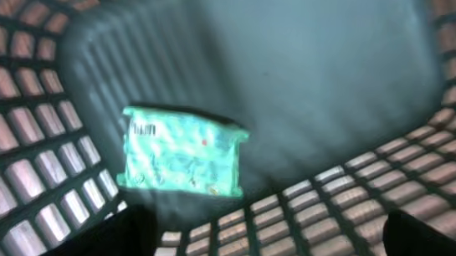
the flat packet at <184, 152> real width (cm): 7.7
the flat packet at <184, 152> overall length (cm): 10.8
